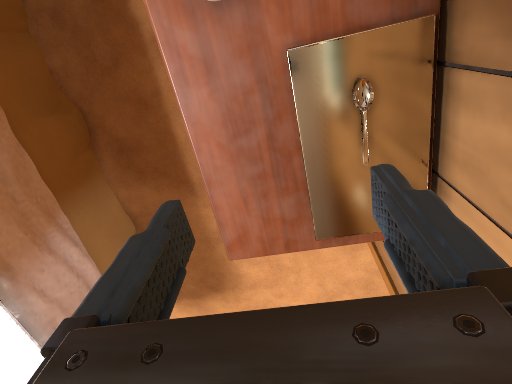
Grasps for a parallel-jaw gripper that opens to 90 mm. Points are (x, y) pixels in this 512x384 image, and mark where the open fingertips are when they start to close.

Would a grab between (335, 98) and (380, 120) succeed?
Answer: Yes

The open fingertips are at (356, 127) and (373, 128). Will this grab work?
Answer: Yes

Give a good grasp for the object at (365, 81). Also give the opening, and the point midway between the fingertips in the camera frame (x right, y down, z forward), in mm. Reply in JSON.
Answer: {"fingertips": [[354, 118], [373, 117]], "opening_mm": 29, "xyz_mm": [165, -113, 453]}

